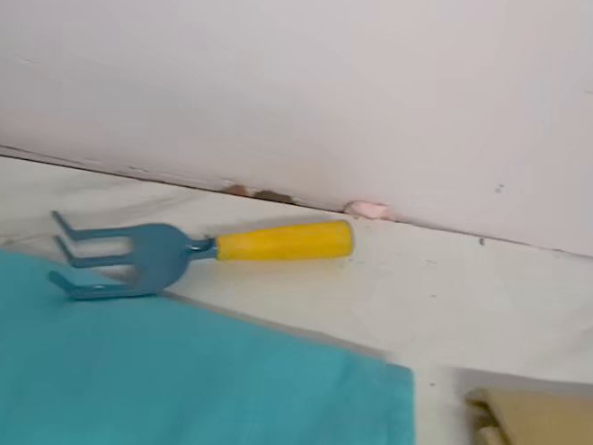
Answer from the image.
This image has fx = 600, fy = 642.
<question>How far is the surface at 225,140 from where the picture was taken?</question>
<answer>By my estimate, the surface at 225,140 is 46.9 centimeters from the camera.</answer>
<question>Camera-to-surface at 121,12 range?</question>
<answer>The distance between the lens and the surface at 121,12 is 39.9 centimeters.</answer>
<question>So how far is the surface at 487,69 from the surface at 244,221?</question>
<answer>Between the surface at 487,69 and the surface at 244,221, the distance is 20.1 centimeters.</answer>
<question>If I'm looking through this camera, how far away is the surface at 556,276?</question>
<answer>The image puts the surface at 556,276 at a depth of 51.1 centimeters.</answer>
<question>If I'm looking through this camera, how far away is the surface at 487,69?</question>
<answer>In camera coordinates, the surface at 487,69 has a depth of 42.1 centimeters.</answer>
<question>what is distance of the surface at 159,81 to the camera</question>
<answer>The surface at 159,81 has a depth from the camera of 43.5 centimeters.</answer>
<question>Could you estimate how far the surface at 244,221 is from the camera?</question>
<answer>The z-distance from the camera to the surface at 244,221 is 46.8 centimeters.</answer>
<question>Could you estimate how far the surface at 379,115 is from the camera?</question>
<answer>Measured from the camera, the surface at 379,115 is 45.0 centimeters away.</answer>
